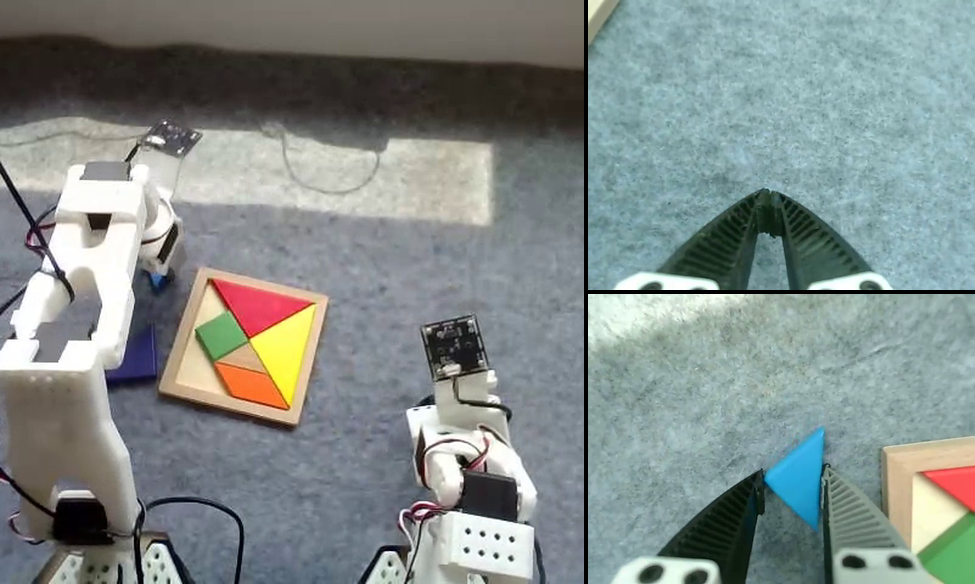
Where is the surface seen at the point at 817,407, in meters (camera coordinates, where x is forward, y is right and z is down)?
(0.112, 0.015, -0.013)

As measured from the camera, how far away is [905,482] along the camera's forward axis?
0.373 ft

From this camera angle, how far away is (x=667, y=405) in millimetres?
115

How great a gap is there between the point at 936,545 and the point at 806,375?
0.098 metres

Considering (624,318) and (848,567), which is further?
(624,318)

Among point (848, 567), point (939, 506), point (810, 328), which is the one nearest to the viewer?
point (848, 567)

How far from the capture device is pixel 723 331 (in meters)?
0.105

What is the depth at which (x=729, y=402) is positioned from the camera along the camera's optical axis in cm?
11.3

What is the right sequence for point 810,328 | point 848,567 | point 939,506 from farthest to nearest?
point 939,506 > point 810,328 > point 848,567

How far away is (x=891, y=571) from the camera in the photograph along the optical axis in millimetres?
70

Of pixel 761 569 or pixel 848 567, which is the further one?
pixel 761 569

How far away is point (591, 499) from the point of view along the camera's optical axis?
0.426 feet

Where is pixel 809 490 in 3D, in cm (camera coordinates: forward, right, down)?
(11.8, 1.2, 2.2)

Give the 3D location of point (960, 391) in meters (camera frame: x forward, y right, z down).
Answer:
(0.109, 0.071, -0.019)

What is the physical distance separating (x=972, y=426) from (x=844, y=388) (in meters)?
0.056

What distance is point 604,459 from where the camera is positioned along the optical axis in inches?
4.89

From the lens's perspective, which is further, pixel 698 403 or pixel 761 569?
pixel 761 569

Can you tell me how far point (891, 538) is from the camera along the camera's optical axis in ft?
0.271

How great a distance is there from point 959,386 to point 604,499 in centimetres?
16.3

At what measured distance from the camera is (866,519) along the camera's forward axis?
0.091 meters

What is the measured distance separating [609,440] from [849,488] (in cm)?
10.5
